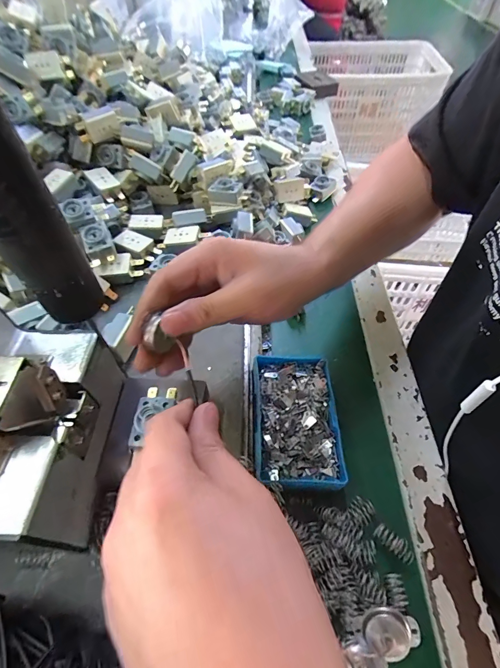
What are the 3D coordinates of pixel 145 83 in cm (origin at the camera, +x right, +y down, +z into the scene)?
(-14.7, -35.2, 48.7)

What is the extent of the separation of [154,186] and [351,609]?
45.9cm

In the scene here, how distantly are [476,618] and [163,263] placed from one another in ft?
1.27

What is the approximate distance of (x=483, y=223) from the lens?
26.9cm

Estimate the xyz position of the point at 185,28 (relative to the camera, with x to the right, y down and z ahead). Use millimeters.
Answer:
(-136, -641, 726)

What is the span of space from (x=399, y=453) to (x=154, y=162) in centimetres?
41.1

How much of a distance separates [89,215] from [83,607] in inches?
13.07

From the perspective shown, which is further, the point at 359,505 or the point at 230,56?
the point at 230,56

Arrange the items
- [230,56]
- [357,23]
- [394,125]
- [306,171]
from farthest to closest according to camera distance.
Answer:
[357,23]
[394,125]
[230,56]
[306,171]

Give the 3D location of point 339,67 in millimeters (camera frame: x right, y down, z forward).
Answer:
(369, -1097, 1424)

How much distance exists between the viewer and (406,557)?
25.2cm

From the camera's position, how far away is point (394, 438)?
12.02 inches

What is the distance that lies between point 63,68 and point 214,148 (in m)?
0.19

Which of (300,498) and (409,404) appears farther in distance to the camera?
(409,404)

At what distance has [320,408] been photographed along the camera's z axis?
30.7cm

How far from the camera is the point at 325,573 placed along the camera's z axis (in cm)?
24.1

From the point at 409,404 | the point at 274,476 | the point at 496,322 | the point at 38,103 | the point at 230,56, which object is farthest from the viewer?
the point at 230,56

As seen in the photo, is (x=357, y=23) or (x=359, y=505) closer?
(x=359, y=505)

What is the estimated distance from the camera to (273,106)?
696 mm

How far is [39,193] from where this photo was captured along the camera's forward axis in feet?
0.51

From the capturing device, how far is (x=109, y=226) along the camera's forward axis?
38.3cm

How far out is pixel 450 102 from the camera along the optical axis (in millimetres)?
293
